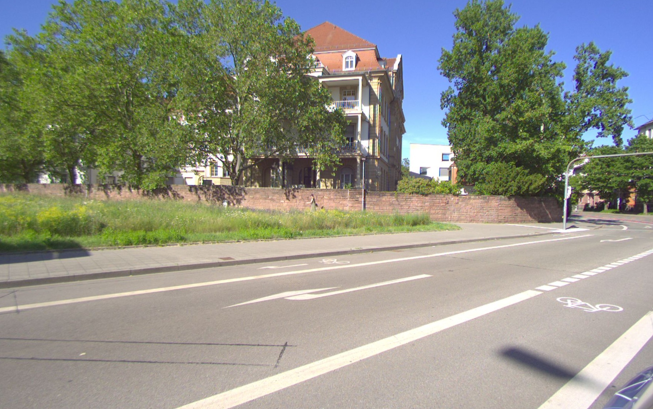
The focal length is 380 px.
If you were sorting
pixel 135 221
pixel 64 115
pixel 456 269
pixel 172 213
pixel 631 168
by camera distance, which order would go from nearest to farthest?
pixel 456 269, pixel 135 221, pixel 172 213, pixel 64 115, pixel 631 168

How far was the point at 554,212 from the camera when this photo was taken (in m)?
35.9

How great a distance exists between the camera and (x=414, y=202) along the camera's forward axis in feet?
98.7

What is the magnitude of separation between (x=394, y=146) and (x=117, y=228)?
4550cm

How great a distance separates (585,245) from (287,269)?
13322 mm

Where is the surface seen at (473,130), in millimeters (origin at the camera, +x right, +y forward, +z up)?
(15384, 39442, 7410)

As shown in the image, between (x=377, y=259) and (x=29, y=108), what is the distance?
34.7 m

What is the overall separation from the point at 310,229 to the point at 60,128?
1265 inches

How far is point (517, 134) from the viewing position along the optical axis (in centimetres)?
3332

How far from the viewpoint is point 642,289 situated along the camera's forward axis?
23.4ft

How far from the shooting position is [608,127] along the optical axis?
29888 mm

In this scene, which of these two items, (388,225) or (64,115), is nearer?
(388,225)

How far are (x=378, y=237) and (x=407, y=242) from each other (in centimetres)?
151

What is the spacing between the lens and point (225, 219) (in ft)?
49.3

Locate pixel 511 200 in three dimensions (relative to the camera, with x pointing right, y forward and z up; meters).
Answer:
(15.96, 32.33, 0.28)

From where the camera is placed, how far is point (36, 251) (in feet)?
30.4

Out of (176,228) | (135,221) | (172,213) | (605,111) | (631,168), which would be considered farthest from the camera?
(631,168)

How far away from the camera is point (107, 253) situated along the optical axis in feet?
30.9

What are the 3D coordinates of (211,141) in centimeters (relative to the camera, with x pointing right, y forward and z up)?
(-1024, 3333, 536)

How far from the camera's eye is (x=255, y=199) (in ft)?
105

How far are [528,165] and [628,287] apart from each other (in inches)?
1080

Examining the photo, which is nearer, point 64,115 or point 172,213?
point 172,213
